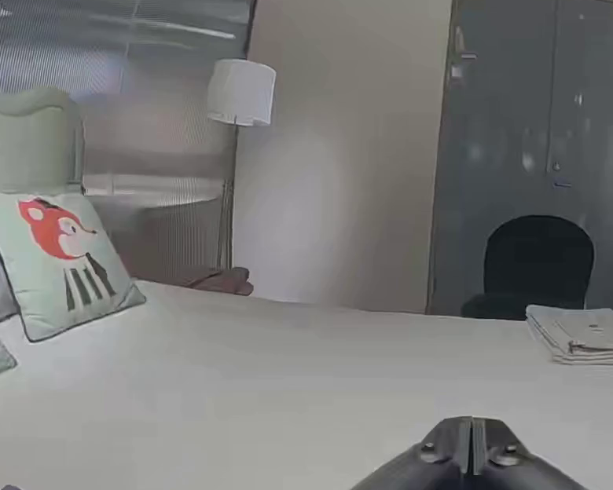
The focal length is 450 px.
Q1. Farther one, point <170, 316> or point <435, 287>?
1: point <170, 316>
2: point <435, 287>
A1. 2

Q2. Farther one, point <483, 323> or point <437, 121>?
1: point <483, 323>
2: point <437, 121>
A2. 2

Q3. the depth at point <210, 228>?
1: 2.85 meters
2: 0.51 meters
3: 0.90 meters
4: 1.60 meters
A3. 1

Q4. Please tell me the depth of point <563, 72> as seen from the camera.
1: 0.39 meters
2: 2.36 meters
3: 1.30 meters
4: 0.71 meters
A4. 2

Q5. Judging from the image, how far is point <170, 316> from point <483, 323>?
1: 0.87 meters
2: 0.23 meters
3: 1.72 meters
4: 0.44 meters
A5. 1

